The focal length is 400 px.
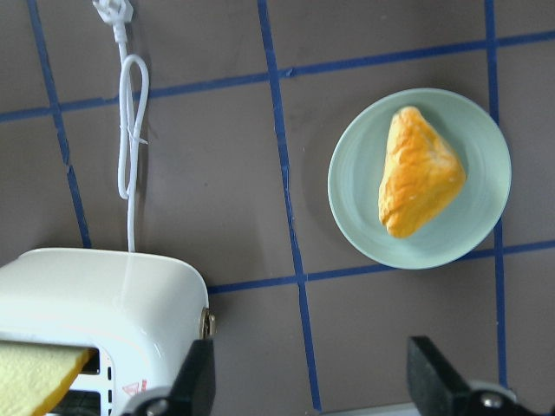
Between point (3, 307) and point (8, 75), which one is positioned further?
point (8, 75)

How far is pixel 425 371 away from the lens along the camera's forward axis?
0.132m

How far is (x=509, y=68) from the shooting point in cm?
43.6

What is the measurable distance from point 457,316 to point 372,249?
144mm

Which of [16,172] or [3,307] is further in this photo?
[16,172]

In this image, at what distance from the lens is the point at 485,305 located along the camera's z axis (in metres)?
0.487

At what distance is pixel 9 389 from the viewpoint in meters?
0.294

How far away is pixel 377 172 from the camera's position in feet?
1.491

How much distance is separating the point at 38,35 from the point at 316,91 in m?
0.307

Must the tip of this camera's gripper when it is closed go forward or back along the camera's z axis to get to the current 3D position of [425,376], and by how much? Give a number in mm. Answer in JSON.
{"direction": "back", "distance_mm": 28}

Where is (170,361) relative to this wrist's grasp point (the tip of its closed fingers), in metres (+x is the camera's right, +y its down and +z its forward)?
(-0.105, 0.073, 0.183)

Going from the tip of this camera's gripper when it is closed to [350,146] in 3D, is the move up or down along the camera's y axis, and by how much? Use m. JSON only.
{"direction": "up", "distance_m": 0.127}

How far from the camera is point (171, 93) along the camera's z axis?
444 millimetres

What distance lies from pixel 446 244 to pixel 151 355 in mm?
333

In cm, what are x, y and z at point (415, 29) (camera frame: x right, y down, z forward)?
(14.7, -19.3, 43.0)

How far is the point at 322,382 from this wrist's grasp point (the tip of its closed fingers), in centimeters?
38.5

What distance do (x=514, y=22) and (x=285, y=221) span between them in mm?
327

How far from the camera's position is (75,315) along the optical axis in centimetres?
32.7

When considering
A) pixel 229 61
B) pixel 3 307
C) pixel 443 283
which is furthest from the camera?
pixel 443 283

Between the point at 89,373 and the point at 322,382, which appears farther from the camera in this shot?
the point at 322,382

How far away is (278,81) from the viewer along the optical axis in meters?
0.441

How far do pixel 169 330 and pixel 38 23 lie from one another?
356 millimetres

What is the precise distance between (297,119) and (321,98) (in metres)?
0.034

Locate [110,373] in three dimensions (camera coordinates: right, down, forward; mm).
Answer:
(-140, 136, 334)

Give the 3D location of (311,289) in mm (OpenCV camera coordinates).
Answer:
(40, 96, 485)

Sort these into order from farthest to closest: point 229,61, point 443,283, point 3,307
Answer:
point 443,283 > point 229,61 > point 3,307

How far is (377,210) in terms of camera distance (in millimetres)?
461
